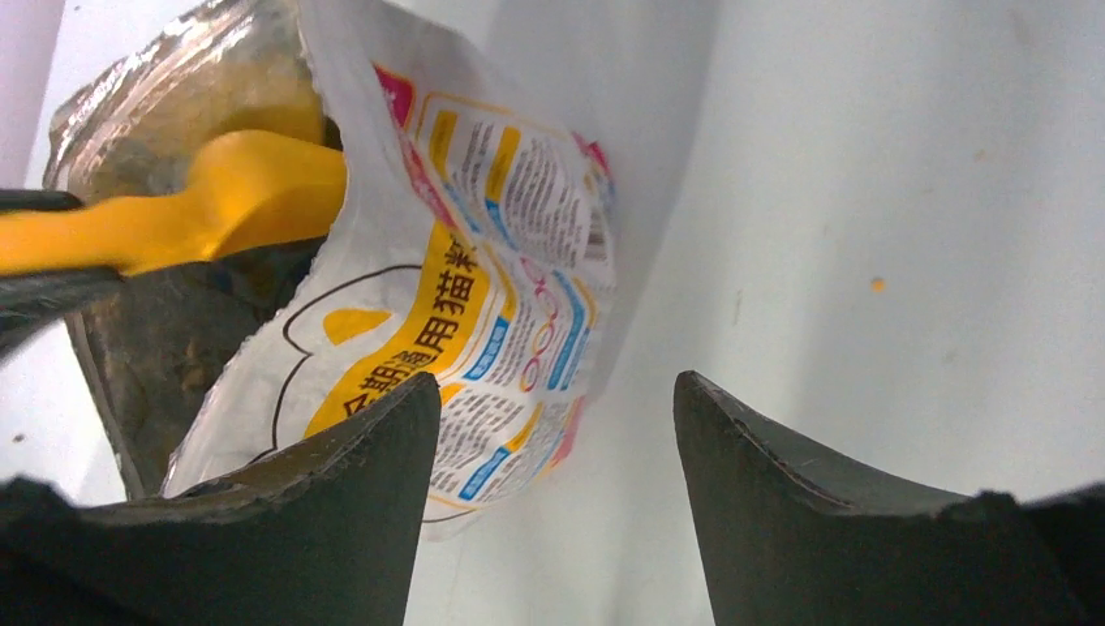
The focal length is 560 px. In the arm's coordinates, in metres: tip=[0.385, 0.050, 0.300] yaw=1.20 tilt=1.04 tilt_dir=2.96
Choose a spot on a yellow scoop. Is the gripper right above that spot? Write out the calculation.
Yellow scoop: at (262, 194)
Spot straight below the gripper: (682, 383)
Gap right in the image ≈ -0.131 m
Gap up in the image ≈ 0.076 m
Image right, in the arm's axes = (cos(yaw), sin(yaw)) = (cos(1.20), sin(1.20)) = (0.362, 0.932)
Image up, in the arm's axes = (-sin(yaw), cos(yaw)) = (-0.932, 0.362)
Move = gap right * image right + gap up * image up = -0.131 * (0.362, 0.932) + 0.076 * (-0.932, 0.362) = (-0.118, -0.095) m
Goal = tip + move = (0.385, 0.050) + (-0.118, -0.095) = (0.267, -0.045) m
Distance to move = sqrt((-0.118)^2 + (-0.095)^2) = 0.151 m
Lined up (within 0.02 m)? 0.151 >= 0.02, so no
